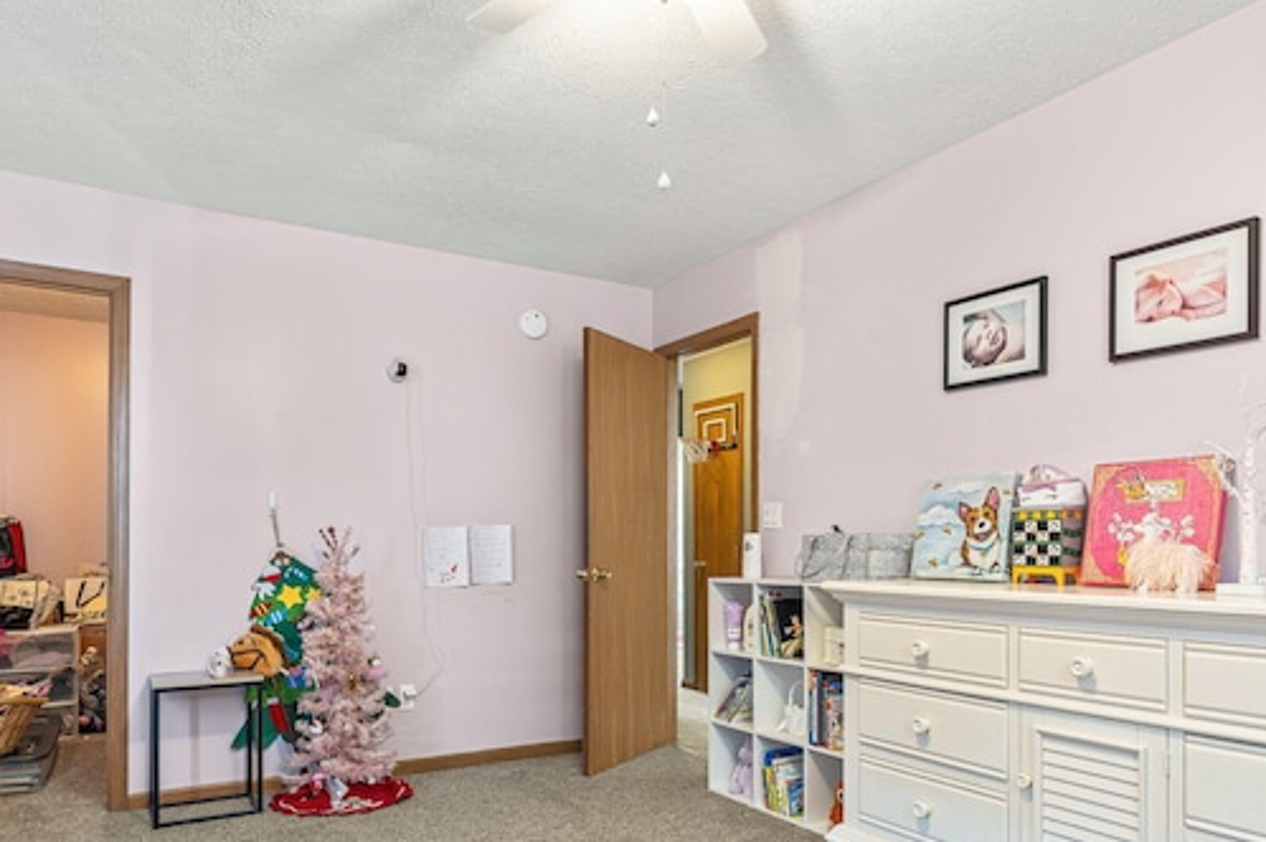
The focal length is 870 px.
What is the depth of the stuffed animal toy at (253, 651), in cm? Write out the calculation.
Opposite edges: (227, 651), (283, 651)
True span ≈ 23.1 cm
Span in pixels = 283 - 227 = 56 px
Depth = focal length × true span / span in pixels = 870 × 23.1 / 56 = 358.9 cm
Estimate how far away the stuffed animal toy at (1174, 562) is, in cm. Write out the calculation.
Opposite edges: (1125, 562), (1211, 568)
True span ≈ 21.9 cm
Span in pixels = √((1211 - 1125)² + (568 - 562)²) = 86 px
Depth = focal length × true span / span in pixels = 870 × 21.9 / 86 = 221.5 cm
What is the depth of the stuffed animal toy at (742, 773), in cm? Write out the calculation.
Opposite edges: (746, 741), (739, 796)
True span ≈ 23.4 cm
Span in pixels = √((746 - 739)² + (796 - 741)²) = 55 px
Depth = focal length × true span / span in pixels = 870 × 23.4 / 55 = 370.1 cm
